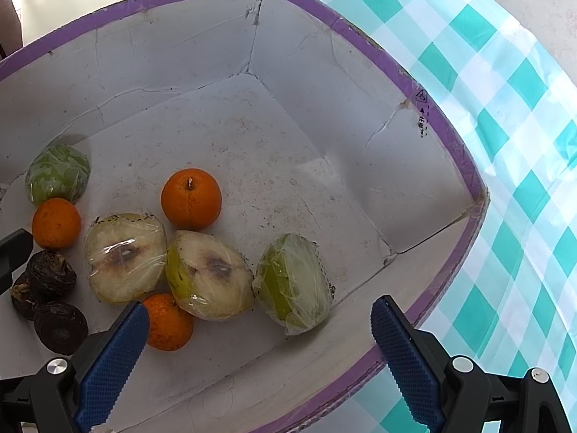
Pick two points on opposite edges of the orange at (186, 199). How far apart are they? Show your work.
True span: about 4.3 cm
Endpoints: (161, 199), (221, 199)
Span in the image = 221 - 161 = 60 px
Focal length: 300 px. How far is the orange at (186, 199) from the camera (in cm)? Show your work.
Depth = focal length * true span / span in the image = 300 * 4.3 / 60 = 21.5 cm
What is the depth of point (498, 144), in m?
0.311
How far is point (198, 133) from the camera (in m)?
0.263
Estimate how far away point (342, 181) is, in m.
0.261
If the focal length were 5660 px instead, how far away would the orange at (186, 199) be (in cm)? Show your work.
Depth = focal length * true span / span in the image = 5660 * 4.3 / 60 = 405.6 cm
